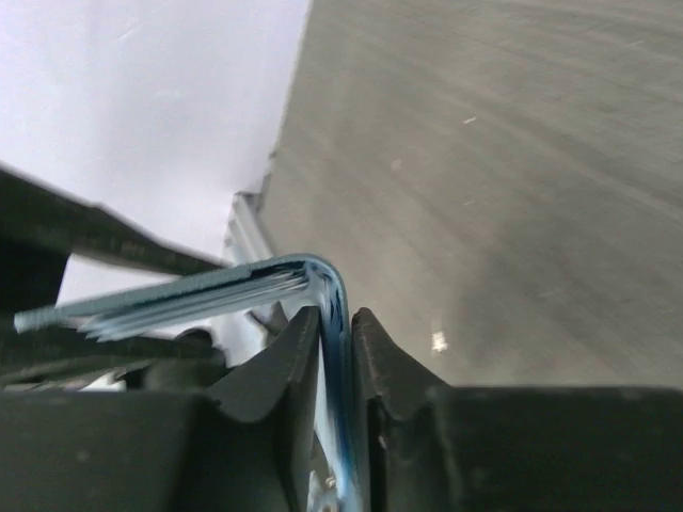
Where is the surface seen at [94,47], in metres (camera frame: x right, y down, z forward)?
(-0.252, -0.213, 0.471)

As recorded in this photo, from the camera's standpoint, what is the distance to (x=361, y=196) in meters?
0.35

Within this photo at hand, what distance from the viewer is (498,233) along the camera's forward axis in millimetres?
235

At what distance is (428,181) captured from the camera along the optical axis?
0.928ft

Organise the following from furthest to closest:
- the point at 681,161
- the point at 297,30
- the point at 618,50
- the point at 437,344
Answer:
the point at 297,30 > the point at 437,344 > the point at 618,50 > the point at 681,161

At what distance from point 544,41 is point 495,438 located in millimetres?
228

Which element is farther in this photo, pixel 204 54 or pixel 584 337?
pixel 204 54

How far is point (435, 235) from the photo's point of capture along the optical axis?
277 mm

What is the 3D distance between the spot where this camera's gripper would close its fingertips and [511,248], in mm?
119

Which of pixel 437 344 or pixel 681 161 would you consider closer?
pixel 681 161

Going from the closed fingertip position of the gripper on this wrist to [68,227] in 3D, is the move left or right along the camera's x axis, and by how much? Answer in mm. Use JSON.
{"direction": "left", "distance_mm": 80}

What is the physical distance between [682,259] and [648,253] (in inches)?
0.46

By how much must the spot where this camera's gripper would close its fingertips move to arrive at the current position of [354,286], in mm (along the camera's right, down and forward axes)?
(13, 4, 209)

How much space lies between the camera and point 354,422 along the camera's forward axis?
4.83 inches

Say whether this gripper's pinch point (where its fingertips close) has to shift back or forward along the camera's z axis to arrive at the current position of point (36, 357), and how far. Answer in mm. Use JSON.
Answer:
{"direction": "back", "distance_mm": 18}

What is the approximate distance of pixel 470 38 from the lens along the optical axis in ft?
0.84

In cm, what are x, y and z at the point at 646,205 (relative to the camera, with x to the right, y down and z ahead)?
(11.5, -1.9, 17.2)

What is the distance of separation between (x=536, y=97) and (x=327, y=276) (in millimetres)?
152

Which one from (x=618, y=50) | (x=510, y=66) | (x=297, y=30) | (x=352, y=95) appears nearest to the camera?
(x=618, y=50)

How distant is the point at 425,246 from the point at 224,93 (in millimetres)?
377

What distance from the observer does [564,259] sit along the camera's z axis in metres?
0.20

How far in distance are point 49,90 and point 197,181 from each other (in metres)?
0.19

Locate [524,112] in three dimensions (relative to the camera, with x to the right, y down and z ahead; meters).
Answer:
(0.088, -0.069, 0.222)

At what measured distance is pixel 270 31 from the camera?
1.744 feet

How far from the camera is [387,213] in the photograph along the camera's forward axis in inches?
12.64

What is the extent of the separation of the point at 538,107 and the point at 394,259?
5.28 inches
